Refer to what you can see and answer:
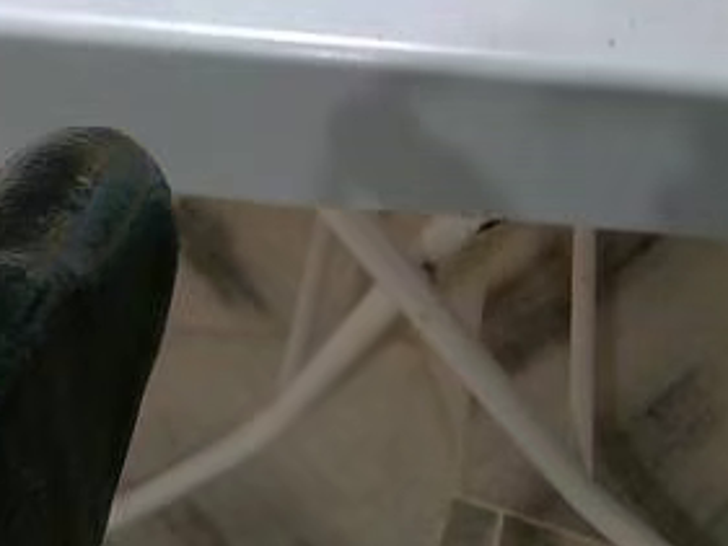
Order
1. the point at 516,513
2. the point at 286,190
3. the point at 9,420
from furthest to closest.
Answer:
the point at 516,513 → the point at 286,190 → the point at 9,420

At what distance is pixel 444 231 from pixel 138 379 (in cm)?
11.1

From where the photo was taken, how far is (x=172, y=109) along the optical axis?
184mm

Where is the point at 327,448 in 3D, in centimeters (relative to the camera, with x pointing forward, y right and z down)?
(90.9, -3.0, 14.8)

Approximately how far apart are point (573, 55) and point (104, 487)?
0.370 feet

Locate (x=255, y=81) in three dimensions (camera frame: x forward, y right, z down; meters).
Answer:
(0.176, -0.018, -0.032)

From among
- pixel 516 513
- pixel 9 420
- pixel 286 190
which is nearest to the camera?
pixel 9 420

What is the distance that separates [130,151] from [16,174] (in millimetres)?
12

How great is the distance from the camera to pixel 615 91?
0.542 feet

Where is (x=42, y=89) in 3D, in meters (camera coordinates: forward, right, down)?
(0.185, -0.056, -0.032)

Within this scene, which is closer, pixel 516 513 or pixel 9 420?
pixel 9 420

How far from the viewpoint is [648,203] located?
0.18m

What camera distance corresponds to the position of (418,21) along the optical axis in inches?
6.89

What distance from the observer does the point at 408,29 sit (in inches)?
6.84

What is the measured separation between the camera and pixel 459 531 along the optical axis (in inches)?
34.38

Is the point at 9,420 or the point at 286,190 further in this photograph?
the point at 286,190

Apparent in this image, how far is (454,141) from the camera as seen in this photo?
0.18m

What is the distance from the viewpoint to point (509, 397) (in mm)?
683

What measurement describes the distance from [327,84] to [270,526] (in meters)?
0.76

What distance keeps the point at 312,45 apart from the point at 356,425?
2.493 feet

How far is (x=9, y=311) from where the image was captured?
69mm
